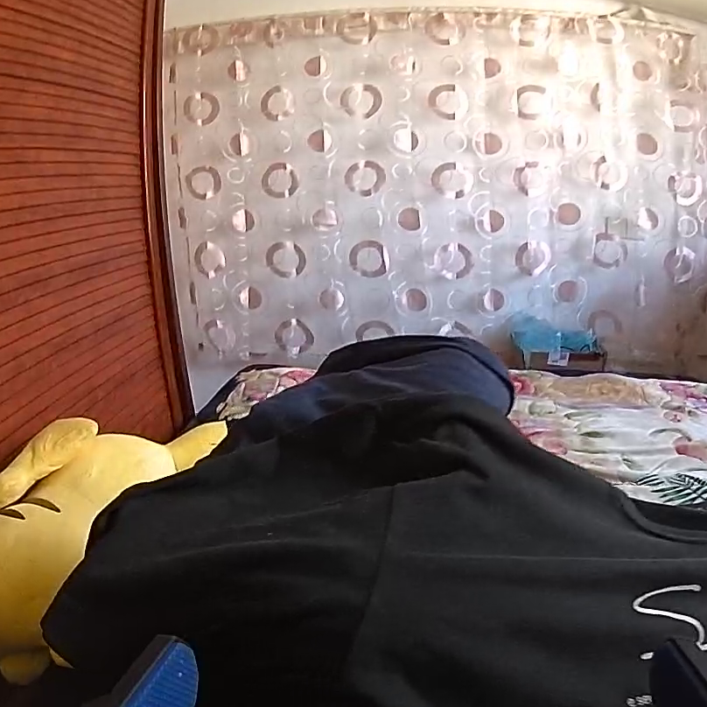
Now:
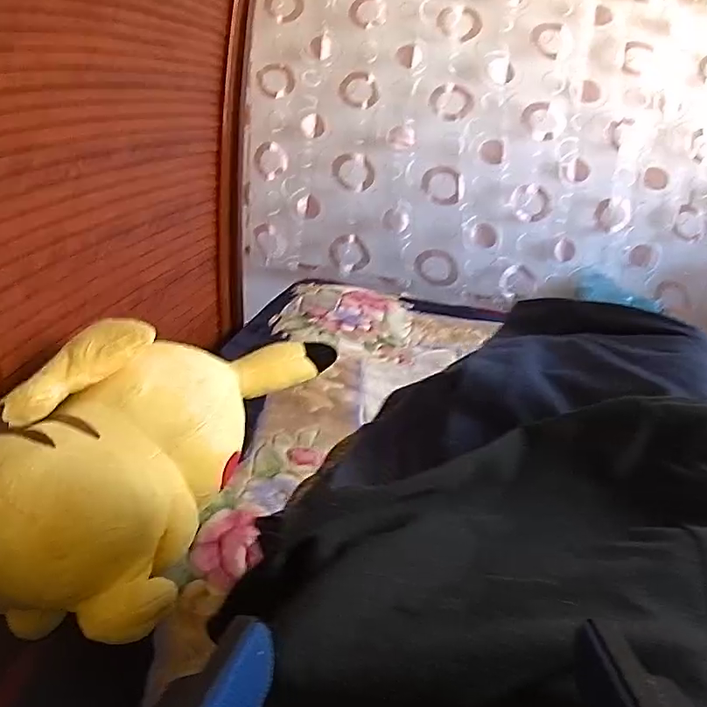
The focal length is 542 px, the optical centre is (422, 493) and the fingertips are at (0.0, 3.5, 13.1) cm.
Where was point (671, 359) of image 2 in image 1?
[422, 368]
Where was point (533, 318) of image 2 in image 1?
[338, 362]
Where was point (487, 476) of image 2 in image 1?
[247, 470]
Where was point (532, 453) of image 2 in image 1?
[285, 453]
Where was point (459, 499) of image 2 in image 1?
[224, 486]
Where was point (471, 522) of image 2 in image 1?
[230, 500]
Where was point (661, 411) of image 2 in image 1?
[381, 406]
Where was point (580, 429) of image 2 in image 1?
[320, 430]
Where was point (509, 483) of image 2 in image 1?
[269, 475]
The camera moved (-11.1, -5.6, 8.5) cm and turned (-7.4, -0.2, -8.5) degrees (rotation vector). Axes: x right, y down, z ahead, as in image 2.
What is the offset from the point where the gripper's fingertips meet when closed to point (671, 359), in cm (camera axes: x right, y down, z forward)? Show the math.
Same point in image 1: (422, 368)
Lens distortion: too large to triangulate
Depth by eye ≈ 25.8 cm
Right of the camera ≈ 13.1 cm
Down from the camera ≈ -7.1 cm
From the fingertips = (right, down, depth) - fingertips = (13.1, -7.1, 25.8) - (0.0, 3.5, 13.1) = (13.1, -10.6, 12.7) cm
Is that point where the fingertips would close? no
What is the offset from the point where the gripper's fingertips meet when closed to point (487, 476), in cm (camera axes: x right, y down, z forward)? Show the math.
Same point in image 1: (247, 470)
Lens distortion: small
With the camera's turn undone = (247, 470) rotated by (7.4, 0.2, 8.5) degrees = (257, 373)
Disparity in x = 257 - 487 = -230 px
Pixels from centre = 257 - 422 = -165 px
Depth = (focal length · move right - pixels from centre · move ahead) / disparity = (542 · (-11.1) - (-165) · 8.5) / (-230) = (-6016.2 - (-1402.5)) / (-230) = -4613.7 / (-230) = 20.1 cm
Right of the camera = (x - centre x) · depth / focal length = (487 - 422) · 20.1 / 542 = 2.4 cm
Down from the camera = (y - centre y) · depth / focal length = (476 - 493) · 20.1 / 542 = -0.6 cm
From the fingertips = (right, down, depth) - fingertips = (2.4, -0.6, 20.1) - (0.0, 3.5, 13.1) = (2.4, -4.1, 7.0) cm
Is that point where the fingertips would close? no
